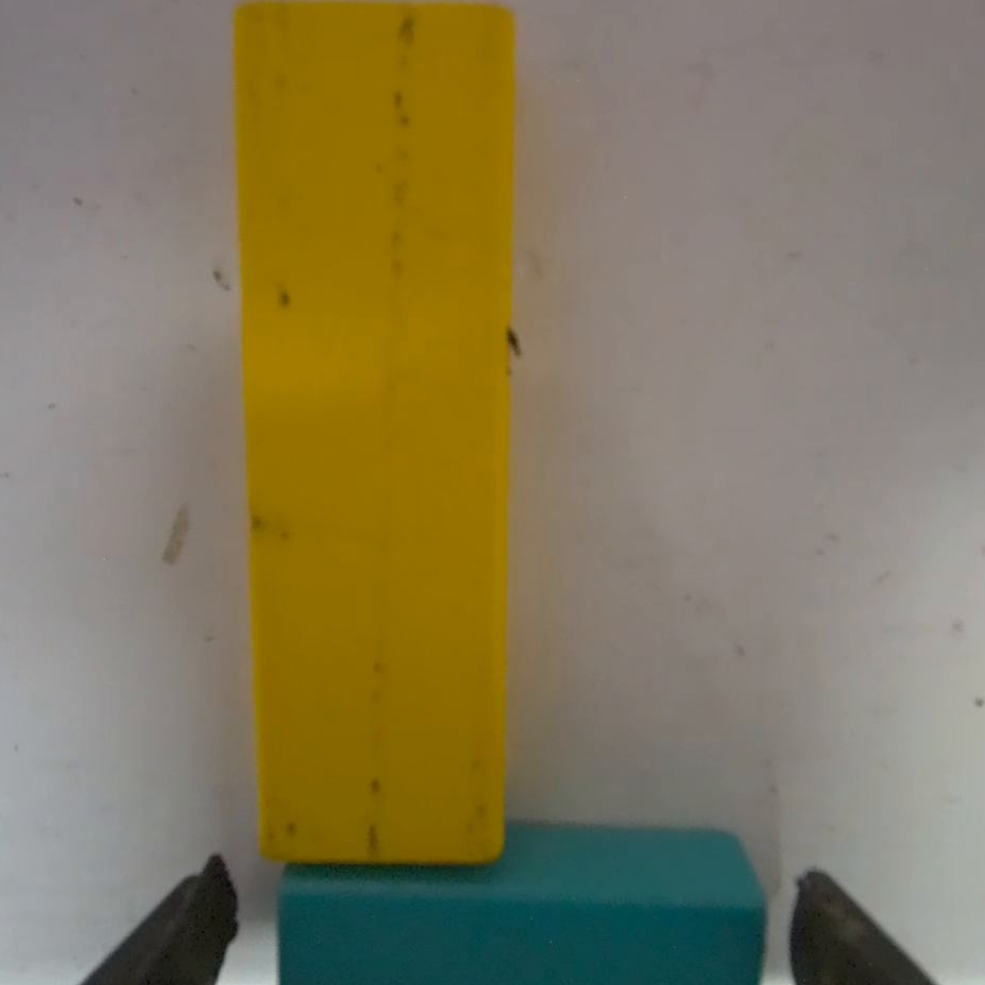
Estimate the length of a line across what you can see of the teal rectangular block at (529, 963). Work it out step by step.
True size ≈ 5.9 cm
Endpoints: (278, 957), (761, 970)
Size in pixels = √((761 - 278)² + (970 - 957)²) = 483 px
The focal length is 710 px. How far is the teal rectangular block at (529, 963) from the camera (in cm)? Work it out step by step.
Depth = focal length × true size / size in pixels = 710 × 5.9 / 483 = 8.7 cm
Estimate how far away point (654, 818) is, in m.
0.10
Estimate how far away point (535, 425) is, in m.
0.09
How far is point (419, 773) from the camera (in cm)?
8.5
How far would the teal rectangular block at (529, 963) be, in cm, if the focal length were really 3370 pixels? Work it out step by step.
Depth = focal length × true size / size in pixels = 3370 × 5.9 / 483 = 41.2 cm
